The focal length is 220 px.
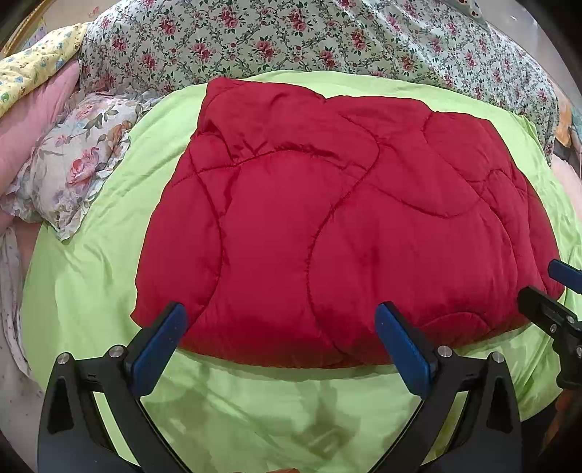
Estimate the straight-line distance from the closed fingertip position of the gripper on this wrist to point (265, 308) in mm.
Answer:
13

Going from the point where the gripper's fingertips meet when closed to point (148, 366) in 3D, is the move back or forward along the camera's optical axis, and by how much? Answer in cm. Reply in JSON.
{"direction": "back", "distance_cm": 6.7}

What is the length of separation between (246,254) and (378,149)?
0.153m

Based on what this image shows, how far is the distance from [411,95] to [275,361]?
0.591m

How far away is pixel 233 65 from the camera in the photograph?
15.84 inches

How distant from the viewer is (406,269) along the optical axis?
0.420 ft

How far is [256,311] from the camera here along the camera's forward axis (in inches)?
5.27

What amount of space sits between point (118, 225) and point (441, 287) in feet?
1.317

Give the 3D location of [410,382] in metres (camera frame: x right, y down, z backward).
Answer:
(0.050, 0.055, -0.062)

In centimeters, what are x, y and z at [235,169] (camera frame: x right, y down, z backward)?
(-4.0, -6.0, -18.7)

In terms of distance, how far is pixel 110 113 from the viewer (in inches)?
13.63

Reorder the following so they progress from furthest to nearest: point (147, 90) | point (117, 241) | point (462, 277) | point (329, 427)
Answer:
point (147, 90)
point (117, 241)
point (329, 427)
point (462, 277)

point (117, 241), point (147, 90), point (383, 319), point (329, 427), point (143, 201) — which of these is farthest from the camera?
point (147, 90)

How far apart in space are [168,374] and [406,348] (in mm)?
217

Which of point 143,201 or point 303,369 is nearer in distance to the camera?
point 303,369

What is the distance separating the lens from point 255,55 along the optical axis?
1.264ft

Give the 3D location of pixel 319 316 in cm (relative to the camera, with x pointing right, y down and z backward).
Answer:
(2.4, 4.8, -13.0)

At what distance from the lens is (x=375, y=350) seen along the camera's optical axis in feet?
0.424

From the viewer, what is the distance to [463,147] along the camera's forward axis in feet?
0.565

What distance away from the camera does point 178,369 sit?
18.0cm

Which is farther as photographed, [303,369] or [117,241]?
[117,241]

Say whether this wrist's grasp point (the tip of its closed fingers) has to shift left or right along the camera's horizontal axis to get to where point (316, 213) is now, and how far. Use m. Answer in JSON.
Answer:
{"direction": "right", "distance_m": 0.025}

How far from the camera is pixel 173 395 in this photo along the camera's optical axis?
16.6 cm

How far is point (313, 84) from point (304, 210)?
39.6 cm

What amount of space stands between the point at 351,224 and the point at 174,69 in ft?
1.824

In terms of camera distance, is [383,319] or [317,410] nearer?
[383,319]

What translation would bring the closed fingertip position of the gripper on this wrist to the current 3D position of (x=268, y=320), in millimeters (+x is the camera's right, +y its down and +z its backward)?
(-7, 16, -2)
